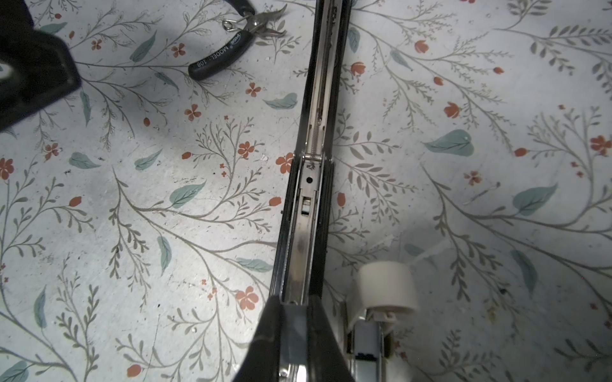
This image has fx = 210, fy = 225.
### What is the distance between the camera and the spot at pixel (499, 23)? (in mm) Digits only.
170

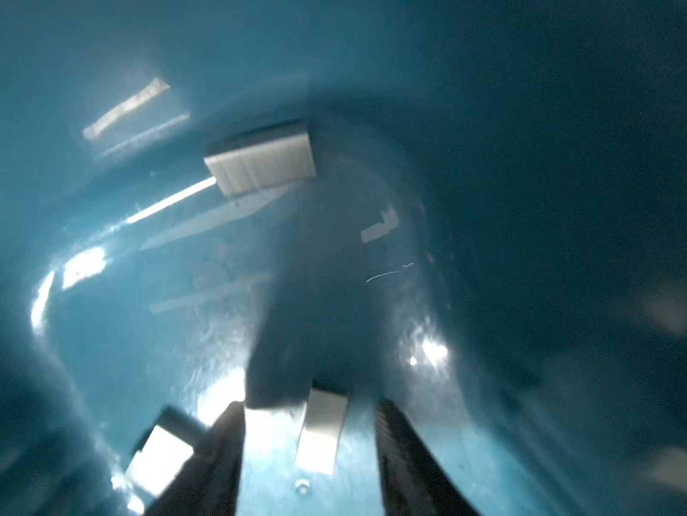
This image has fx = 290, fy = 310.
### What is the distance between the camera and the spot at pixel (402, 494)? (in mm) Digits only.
79

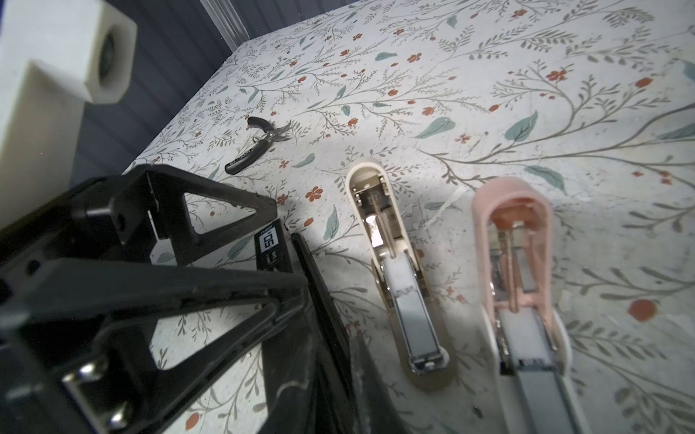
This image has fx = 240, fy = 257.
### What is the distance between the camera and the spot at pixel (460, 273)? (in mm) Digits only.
144

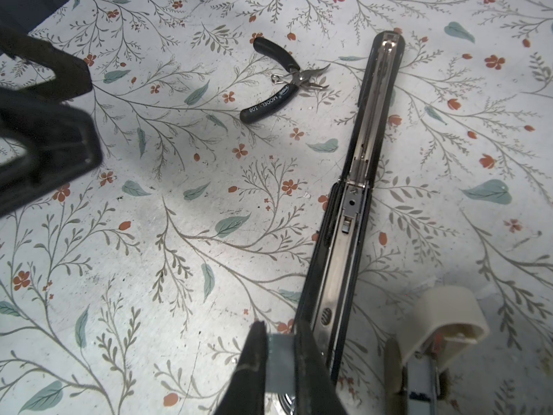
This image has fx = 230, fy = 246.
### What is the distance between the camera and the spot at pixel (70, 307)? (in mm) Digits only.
195

